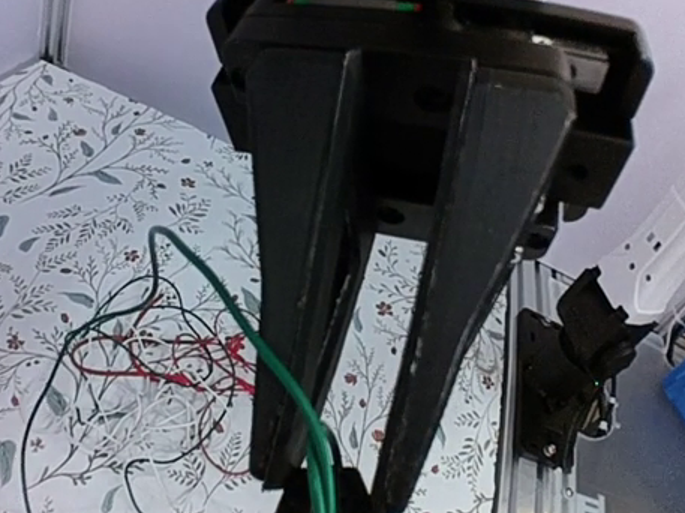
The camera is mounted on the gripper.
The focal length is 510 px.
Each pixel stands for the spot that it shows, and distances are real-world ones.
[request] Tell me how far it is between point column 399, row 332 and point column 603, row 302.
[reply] I get 19.7 centimeters.
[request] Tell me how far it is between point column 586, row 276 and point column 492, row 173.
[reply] I get 39.2 centimeters.
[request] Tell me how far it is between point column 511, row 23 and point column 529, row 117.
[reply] I get 3.1 centimeters.
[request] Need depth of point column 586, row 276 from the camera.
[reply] It's about 42.1 centimeters away.
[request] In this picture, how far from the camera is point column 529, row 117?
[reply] I'd estimate 8.0 centimeters.
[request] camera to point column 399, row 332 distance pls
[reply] Roughly 49.7 centimeters.
